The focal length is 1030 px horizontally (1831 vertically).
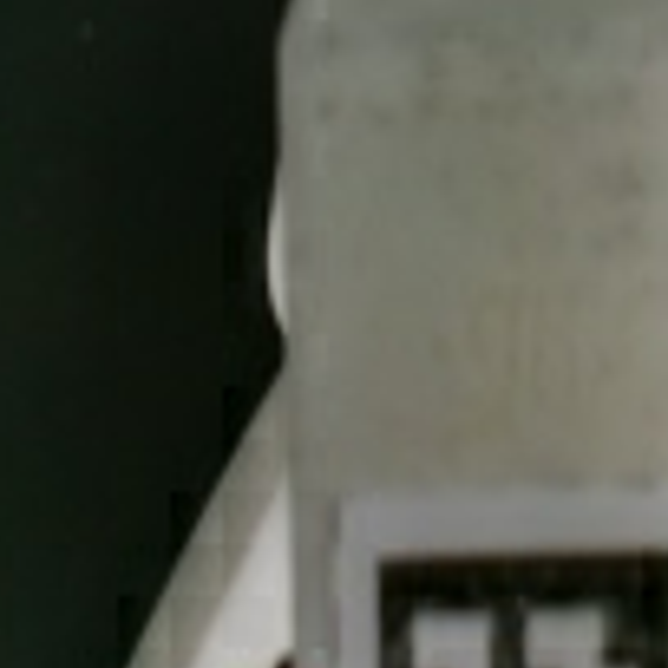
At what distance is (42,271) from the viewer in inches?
6.27

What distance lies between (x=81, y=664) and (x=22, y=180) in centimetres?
4.6

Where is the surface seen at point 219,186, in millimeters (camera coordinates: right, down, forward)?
(-17, -12, 157)

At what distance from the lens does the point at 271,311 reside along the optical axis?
161 millimetres

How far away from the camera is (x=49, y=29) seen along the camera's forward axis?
152mm

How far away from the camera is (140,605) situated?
0.560ft

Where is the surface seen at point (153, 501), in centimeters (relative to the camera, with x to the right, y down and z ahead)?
(-2.8, 1.5, 16.7)

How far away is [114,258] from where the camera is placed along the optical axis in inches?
6.25

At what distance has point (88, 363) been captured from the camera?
0.162 meters

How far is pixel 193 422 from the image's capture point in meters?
0.164

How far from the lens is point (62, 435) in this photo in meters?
0.165

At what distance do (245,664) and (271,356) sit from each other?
3.2 cm

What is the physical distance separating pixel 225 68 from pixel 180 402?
31mm

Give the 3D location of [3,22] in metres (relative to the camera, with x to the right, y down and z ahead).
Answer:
(-0.047, -0.025, 0.152)

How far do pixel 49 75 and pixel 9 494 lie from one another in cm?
3.8

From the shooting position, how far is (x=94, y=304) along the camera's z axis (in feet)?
0.526
